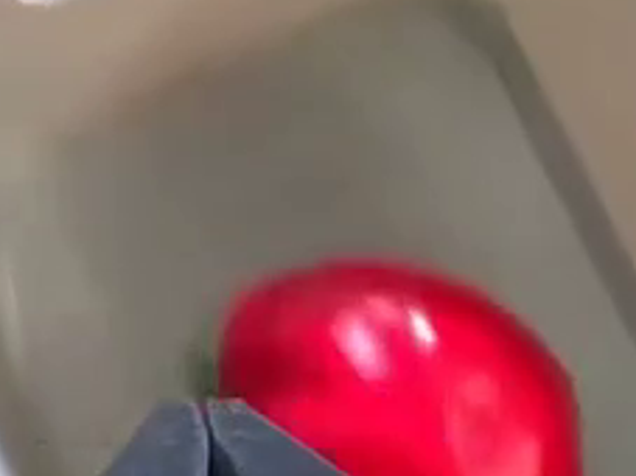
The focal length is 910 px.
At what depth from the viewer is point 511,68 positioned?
199 mm

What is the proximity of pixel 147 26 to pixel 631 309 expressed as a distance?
0.109 m

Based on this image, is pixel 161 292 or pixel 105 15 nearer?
pixel 105 15

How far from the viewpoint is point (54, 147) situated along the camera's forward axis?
0.185 metres

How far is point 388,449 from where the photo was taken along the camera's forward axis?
129 mm

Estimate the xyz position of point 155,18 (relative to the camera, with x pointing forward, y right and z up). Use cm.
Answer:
(16.4, -2.9, 4.0)

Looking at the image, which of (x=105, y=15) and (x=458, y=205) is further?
(x=458, y=205)

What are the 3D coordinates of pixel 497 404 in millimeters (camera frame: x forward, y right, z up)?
(135, 24, -24)

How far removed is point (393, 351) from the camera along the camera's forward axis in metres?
0.135

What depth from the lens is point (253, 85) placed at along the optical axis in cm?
19.5

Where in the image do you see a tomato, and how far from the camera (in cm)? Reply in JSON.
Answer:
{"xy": [418, 407], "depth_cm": 13.2}

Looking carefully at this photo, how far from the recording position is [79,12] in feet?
0.490

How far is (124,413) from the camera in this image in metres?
0.179

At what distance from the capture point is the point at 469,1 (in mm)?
197

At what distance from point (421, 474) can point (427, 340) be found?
0.063 feet

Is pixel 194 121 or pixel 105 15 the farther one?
pixel 194 121

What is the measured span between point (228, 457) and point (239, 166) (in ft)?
0.368

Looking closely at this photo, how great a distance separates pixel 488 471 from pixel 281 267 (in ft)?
0.233
